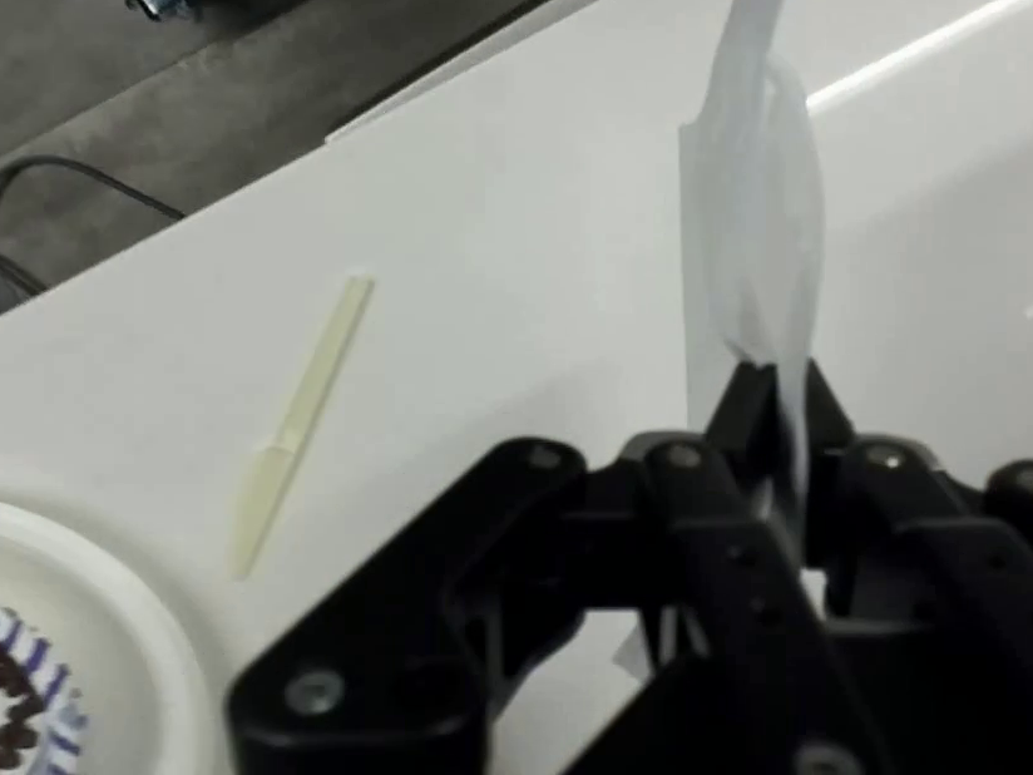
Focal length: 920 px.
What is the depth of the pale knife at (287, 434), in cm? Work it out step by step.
Physical size ≈ 14.3 cm
Edges: (231, 567), (356, 276)
Apparent size = √((356 - 231)² + (567 - 276)²) = 317 px
Distance from the camera = focal length × physical size / apparent size = 920 × 14.3 / 317 = 41.5 cm
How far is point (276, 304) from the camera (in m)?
0.383
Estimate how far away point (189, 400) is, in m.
0.389
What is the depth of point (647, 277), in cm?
39.3
